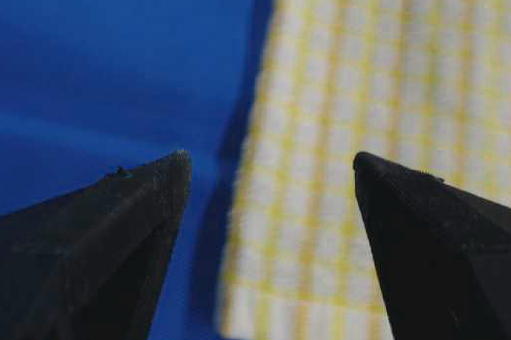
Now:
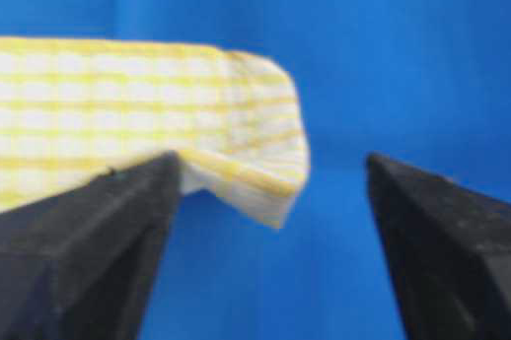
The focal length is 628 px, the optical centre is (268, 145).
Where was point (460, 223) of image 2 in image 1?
on the gripper
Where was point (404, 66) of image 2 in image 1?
out of view
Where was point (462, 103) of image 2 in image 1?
out of view
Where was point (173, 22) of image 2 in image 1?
out of view
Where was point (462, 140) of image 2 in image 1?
out of view
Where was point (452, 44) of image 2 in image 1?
out of view
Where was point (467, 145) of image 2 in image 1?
out of view
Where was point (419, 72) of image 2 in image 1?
out of view
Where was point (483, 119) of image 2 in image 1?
out of view
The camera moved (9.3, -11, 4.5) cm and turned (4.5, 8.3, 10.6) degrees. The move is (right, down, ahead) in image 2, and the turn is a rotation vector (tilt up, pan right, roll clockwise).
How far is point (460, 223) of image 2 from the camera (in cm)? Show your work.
Same point in image 1: it moves with the camera, so can't triangulate
Depth ≈ 9.9 cm
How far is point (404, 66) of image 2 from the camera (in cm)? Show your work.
Same point in image 1: out of view, so can't triangulate
Depth ≈ 29.9 cm
